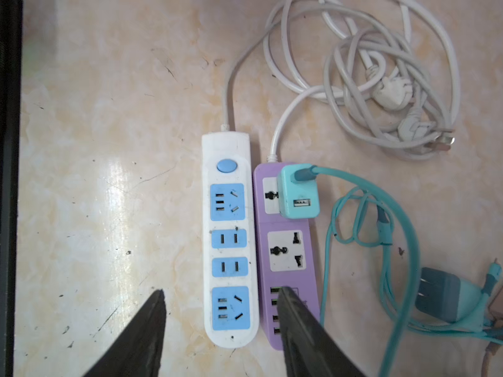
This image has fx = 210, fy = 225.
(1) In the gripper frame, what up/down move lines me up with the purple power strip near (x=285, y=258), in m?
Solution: 0.065 m down.
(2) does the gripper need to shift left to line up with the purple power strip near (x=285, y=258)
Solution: No.
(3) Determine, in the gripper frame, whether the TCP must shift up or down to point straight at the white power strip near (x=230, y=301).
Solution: Down.
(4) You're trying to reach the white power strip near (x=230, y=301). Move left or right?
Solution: Right.
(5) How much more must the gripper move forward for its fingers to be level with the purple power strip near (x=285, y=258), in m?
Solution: 0.084 m.
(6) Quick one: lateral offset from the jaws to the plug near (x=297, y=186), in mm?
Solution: 62 mm right.
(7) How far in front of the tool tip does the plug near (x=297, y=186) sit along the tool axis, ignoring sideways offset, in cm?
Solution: 8.3 cm.
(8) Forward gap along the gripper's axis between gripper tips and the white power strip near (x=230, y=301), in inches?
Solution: 2.5 in.
